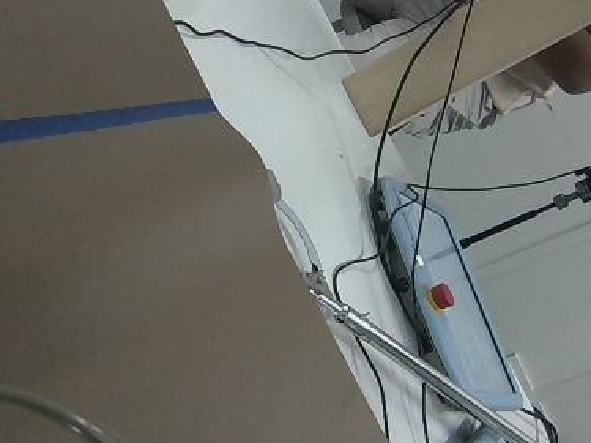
- camera depth of the spot at [420, 322] (inches): 34
- farther object (the spot at [454, 338] | the spot at [92, 237]): spot at [454, 338]
- closest to lens, the spot at [147, 405] or the spot at [205, 320]: spot at [147, 405]
- the spot at [353, 413] z-depth (inches): 17
